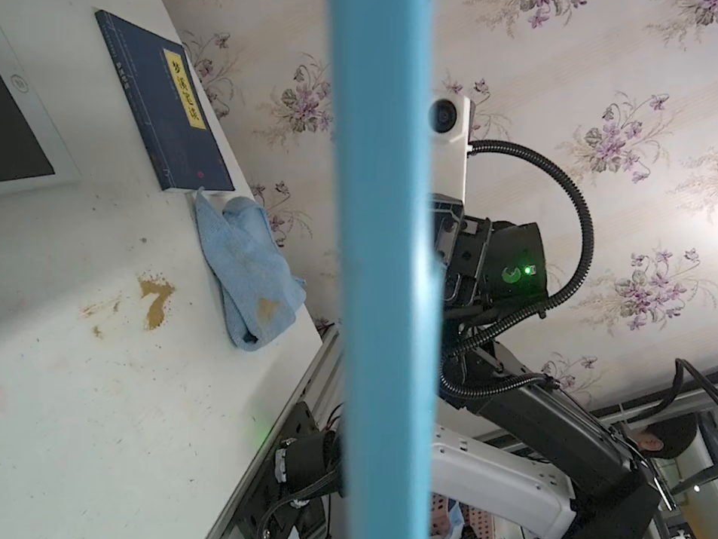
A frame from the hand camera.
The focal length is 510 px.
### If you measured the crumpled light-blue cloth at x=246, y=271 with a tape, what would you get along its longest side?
16.9 cm, roughly.

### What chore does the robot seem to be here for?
Wiping a stain off the table

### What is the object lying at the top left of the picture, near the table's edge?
A dark blue book

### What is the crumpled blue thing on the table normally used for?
Wiping and cleaning surfaces

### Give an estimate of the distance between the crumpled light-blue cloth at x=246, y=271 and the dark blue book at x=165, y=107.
It comes to 19.6 cm.

